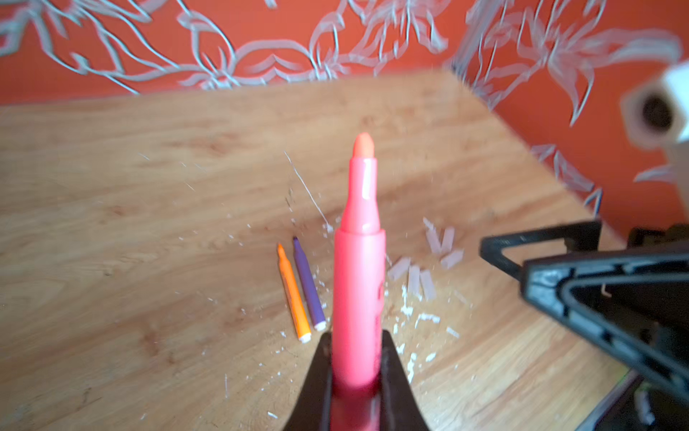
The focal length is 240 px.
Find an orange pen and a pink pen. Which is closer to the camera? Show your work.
Orange pen: pixel (302, 328), depth ≈ 29.1 cm
Pink pen: pixel (360, 237), depth ≈ 6.5 cm
Comparison: 6.5 < 29.1
Closer: pink pen
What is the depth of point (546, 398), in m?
0.30
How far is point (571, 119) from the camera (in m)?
0.57
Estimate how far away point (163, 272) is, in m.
0.30
